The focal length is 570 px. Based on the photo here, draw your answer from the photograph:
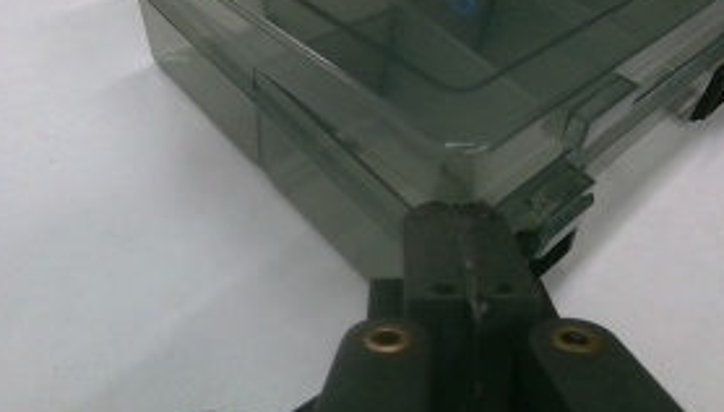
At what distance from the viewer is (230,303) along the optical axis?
14.1 centimetres

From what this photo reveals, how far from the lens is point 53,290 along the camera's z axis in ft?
0.46

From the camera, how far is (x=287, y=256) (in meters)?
0.15

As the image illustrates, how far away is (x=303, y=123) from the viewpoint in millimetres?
133

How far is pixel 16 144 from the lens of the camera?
0.17 metres

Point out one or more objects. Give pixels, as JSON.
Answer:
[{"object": "box", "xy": [454, 29]}]

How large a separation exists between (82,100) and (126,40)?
3.2 centimetres

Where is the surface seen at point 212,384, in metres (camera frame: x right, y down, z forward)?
(-0.033, 0.040, 0.128)

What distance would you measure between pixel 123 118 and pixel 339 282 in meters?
0.09

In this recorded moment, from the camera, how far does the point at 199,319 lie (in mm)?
138

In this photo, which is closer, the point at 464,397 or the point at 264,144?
the point at 464,397

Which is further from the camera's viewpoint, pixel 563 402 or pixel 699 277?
pixel 699 277

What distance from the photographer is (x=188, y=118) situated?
0.585 ft

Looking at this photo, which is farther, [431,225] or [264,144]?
[264,144]

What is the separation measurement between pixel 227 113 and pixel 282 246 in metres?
0.04

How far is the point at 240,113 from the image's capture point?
157 millimetres

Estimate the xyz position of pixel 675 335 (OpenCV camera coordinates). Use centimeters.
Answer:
(8.6, 3.6, 15.0)

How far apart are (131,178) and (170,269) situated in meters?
0.03
